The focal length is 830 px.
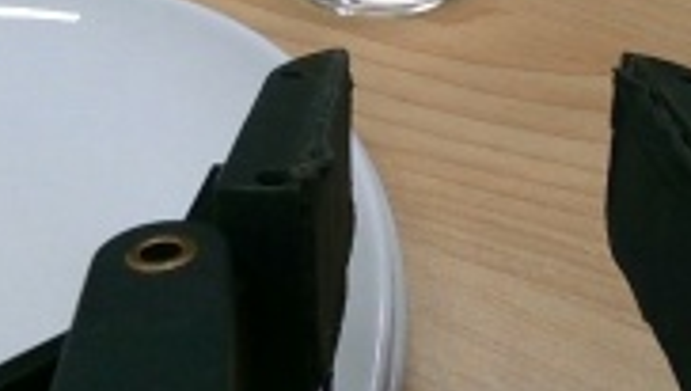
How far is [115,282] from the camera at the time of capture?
0.07 metres

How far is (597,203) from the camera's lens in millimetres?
179

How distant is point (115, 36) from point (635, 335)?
13.7 centimetres

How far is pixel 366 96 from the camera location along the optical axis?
209 millimetres

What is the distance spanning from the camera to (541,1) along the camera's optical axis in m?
0.23

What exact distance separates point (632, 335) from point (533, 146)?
0.05 metres

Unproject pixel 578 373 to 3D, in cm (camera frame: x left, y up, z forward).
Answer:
(-4.3, -3.2, 15.2)

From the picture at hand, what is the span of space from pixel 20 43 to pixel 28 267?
6.3 cm

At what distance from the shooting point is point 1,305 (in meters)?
0.17

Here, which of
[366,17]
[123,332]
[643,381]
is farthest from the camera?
[366,17]

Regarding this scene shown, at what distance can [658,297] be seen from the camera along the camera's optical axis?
0.09 metres

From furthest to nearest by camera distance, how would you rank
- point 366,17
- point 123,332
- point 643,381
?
1. point 366,17
2. point 643,381
3. point 123,332

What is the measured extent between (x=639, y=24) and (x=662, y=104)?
0.481ft

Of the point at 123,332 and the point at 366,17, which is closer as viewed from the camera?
the point at 123,332

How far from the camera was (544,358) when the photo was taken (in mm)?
155

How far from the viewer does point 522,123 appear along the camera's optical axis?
0.649 feet

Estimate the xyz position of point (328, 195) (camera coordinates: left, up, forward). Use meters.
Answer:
(0.001, 0.000, 0.083)

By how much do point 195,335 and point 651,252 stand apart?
0.05 metres

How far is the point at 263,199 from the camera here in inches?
2.97

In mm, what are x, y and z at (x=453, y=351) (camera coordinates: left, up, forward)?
(-21, -29, 158)

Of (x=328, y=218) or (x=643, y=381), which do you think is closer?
(x=328, y=218)

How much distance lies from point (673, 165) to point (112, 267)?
0.05 meters
